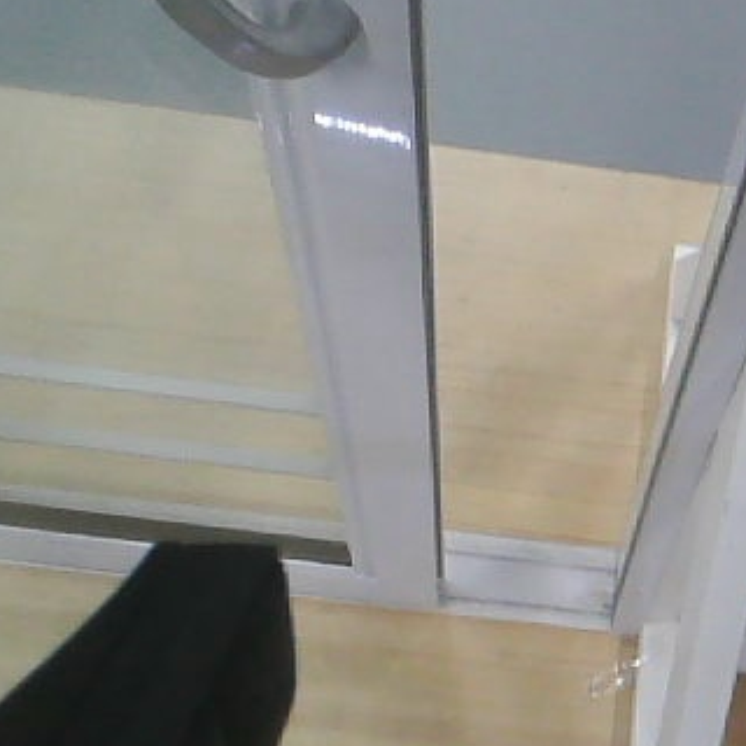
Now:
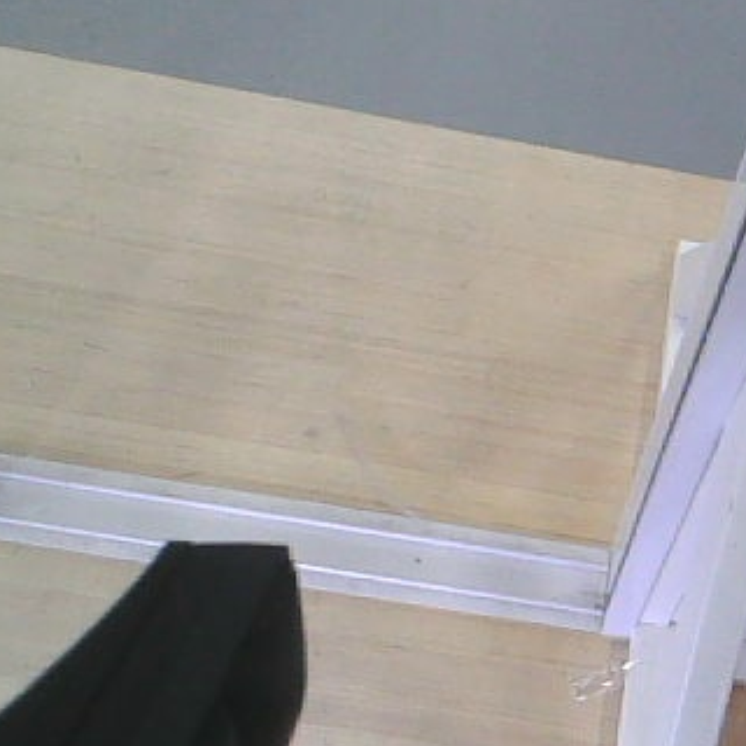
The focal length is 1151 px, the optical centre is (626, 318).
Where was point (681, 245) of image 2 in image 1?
[677, 250]
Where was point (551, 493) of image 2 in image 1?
[556, 497]
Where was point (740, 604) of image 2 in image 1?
[740, 598]
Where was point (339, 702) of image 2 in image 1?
[354, 709]
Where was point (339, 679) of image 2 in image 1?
[356, 688]
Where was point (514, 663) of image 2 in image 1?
[526, 665]
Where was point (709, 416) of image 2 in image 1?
[704, 417]
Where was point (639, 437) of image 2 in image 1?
[640, 439]
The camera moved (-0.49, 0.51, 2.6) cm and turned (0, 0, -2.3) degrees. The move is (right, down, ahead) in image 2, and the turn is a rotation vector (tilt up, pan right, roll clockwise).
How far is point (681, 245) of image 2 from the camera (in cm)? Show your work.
Same point in image 1: (677, 250)
Lens distortion: small
Without the rotation = (677, 250) rotated by (0, 0, 2.3) degrees = (680, 252)
Parallax in y = 252 - 245 = 7 px, too small to triangulate
Estimated depth ≈ 135.6 cm
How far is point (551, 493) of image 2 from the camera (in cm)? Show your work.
Same point in image 1: (556, 497)
Lens distortion: small
Without the rotation = (556, 497) rotated by (0, 0, 2.3) degrees = (549, 494)
Parallax in x = 549 - 551 = -2 px, too small to triangulate
Estimated depth ≈ 117.1 cm
